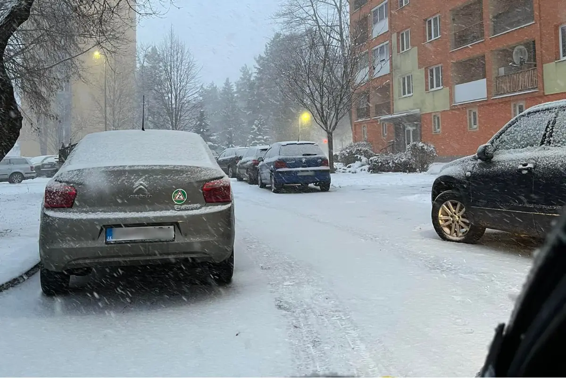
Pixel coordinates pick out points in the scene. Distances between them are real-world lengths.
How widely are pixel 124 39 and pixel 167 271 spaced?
10.7 metres

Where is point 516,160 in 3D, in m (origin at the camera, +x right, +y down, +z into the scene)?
(2.70, -0.32, 5.62)

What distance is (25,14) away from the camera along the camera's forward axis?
7.36m

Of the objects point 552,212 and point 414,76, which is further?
point 414,76

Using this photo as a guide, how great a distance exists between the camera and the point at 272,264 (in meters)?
5.81

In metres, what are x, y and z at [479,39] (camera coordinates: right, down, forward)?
(11.27, -8.57, 27.97)

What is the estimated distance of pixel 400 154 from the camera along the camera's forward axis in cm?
2466

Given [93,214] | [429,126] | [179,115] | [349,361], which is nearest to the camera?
[349,361]

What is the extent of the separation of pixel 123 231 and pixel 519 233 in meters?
4.34

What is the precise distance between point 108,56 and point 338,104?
40.2ft

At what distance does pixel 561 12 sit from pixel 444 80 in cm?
865

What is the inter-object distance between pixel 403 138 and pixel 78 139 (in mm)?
33131

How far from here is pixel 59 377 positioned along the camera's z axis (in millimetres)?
2912

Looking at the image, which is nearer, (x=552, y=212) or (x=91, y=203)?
(x=91, y=203)

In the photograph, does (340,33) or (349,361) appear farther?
(340,33)

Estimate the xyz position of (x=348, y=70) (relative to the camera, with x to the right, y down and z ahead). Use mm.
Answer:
(3324, -6012, 24797)

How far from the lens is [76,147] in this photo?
5145 millimetres

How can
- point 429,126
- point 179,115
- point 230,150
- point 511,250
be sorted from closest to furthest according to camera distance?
1. point 511,250
2. point 230,150
3. point 429,126
4. point 179,115

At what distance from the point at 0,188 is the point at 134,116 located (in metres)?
29.8

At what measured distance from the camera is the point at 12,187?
22.8 metres

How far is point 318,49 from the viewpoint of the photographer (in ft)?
84.2

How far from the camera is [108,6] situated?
9156mm

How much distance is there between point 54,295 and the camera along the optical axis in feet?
15.2
